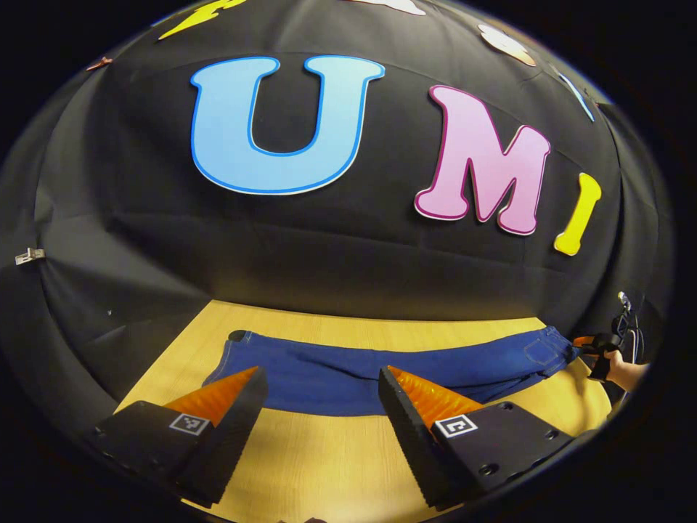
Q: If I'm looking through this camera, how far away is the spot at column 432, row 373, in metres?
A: 0.437m or so.
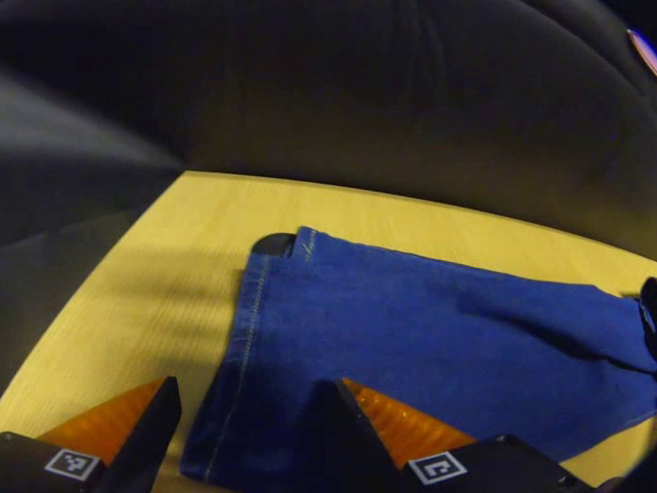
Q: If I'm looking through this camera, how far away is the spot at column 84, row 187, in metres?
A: 0.262m or so.
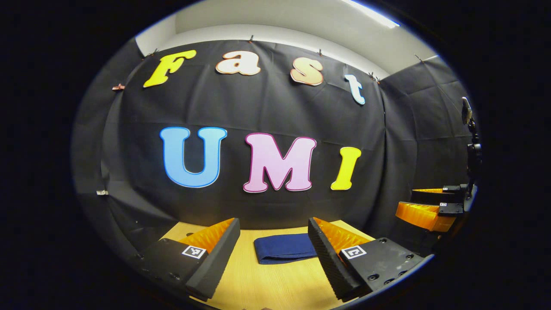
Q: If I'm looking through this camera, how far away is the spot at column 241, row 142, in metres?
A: 0.604m or so.
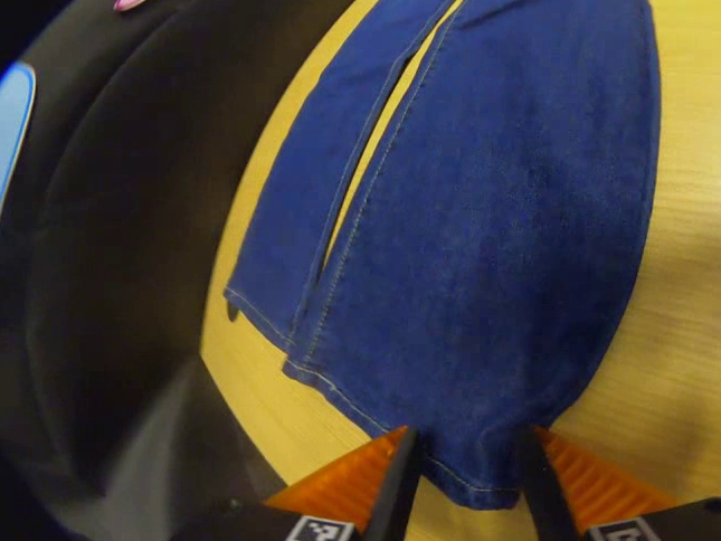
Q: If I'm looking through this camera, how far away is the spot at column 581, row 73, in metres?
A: 0.129m or so.
